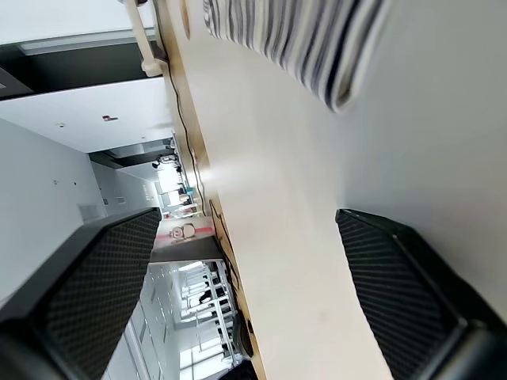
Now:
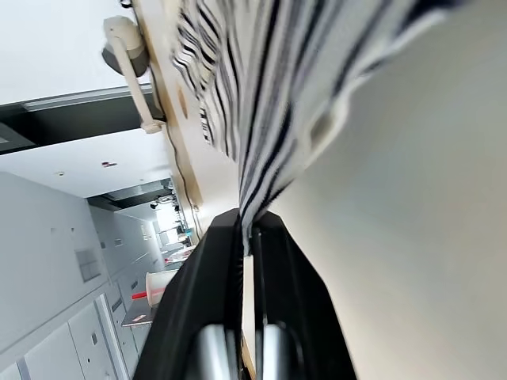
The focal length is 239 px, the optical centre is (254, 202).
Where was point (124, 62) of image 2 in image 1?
out of view
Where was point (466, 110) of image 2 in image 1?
out of view
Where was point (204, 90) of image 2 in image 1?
out of view
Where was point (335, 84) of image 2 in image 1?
out of view
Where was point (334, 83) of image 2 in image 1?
out of view
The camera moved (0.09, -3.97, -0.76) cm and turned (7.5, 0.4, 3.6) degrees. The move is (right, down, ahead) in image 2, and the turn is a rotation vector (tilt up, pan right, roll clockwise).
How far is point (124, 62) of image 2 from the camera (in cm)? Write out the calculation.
Match in image 1: out of view, so can't triangulate
Depth ~ 56.4 cm
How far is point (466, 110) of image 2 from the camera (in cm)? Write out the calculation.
Match in image 1: out of view, so can't triangulate
Depth ~ 5.7 cm
